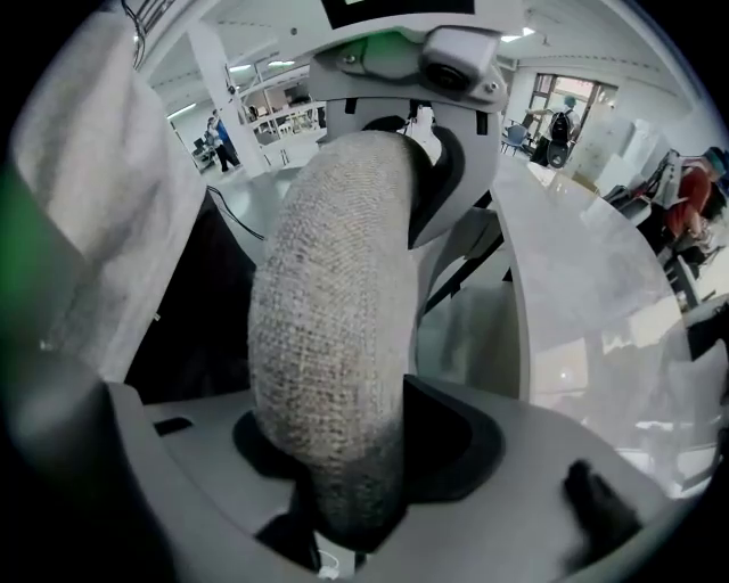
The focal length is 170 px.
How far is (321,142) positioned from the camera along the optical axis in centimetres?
133.5

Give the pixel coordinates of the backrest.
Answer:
[337, 343]
